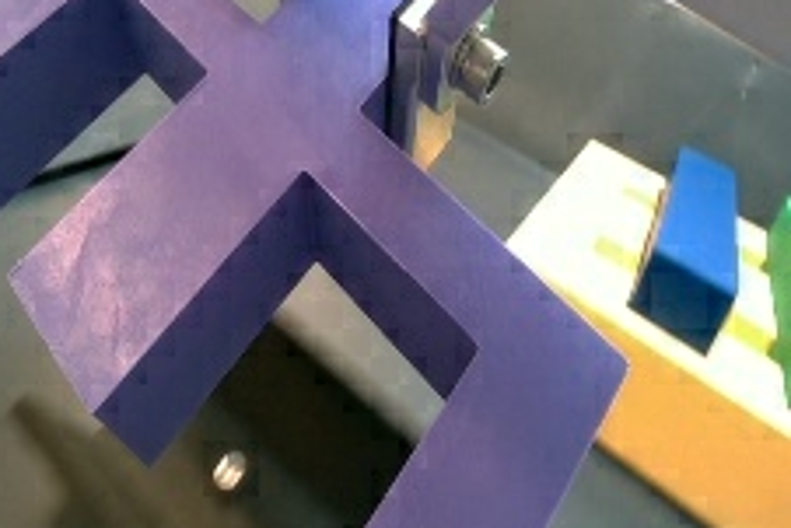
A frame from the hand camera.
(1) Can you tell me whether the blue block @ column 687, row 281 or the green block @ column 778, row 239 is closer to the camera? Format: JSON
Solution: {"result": "blue block"}
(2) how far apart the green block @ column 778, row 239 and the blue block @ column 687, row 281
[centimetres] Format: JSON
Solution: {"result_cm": 16.9}
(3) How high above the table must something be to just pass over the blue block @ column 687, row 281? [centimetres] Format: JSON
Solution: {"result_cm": 8.2}
